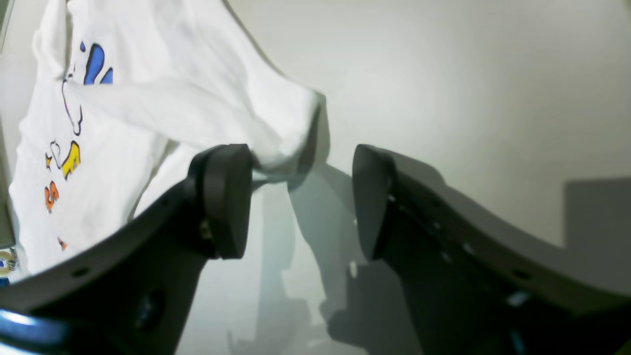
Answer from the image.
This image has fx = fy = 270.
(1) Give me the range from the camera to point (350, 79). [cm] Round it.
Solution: 15
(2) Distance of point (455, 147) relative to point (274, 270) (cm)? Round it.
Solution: 13
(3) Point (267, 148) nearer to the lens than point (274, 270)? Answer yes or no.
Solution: yes
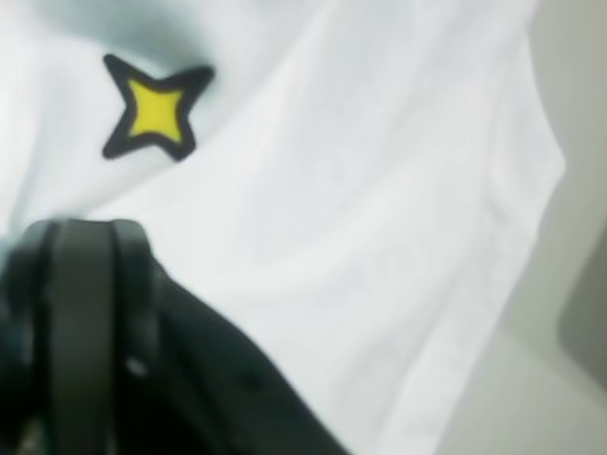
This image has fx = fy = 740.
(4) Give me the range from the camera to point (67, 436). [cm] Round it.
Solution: 9
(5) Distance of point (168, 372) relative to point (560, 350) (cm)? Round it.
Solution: 25
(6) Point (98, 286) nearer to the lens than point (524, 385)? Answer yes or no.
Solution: yes
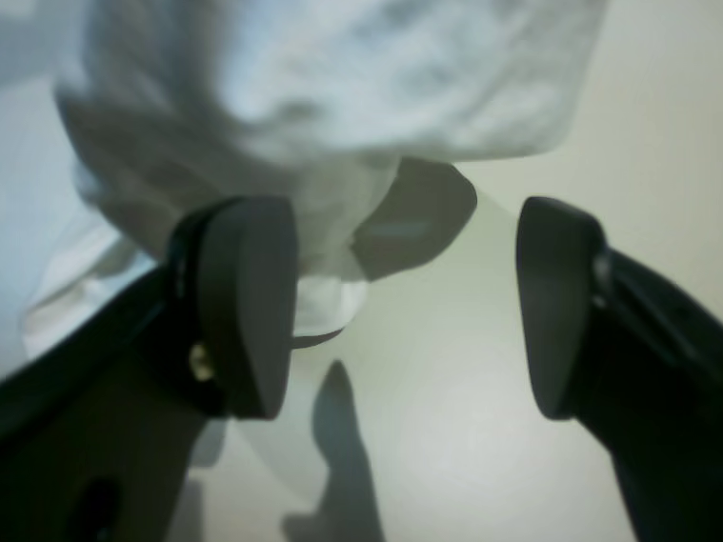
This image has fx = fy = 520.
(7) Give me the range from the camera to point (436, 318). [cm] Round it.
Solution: 26
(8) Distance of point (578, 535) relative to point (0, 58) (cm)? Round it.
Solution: 37
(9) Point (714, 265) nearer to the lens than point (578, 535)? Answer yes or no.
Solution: no
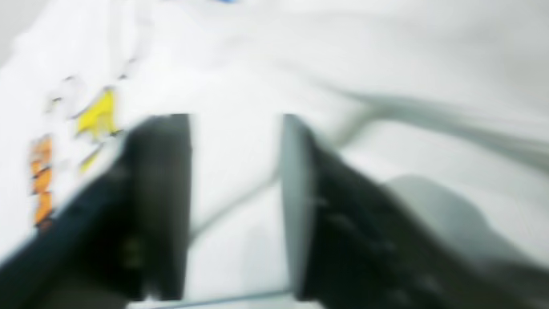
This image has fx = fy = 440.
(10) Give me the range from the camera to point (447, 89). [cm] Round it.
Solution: 18
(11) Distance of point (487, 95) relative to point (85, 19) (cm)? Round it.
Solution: 37
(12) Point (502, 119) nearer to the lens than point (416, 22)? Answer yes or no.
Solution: yes
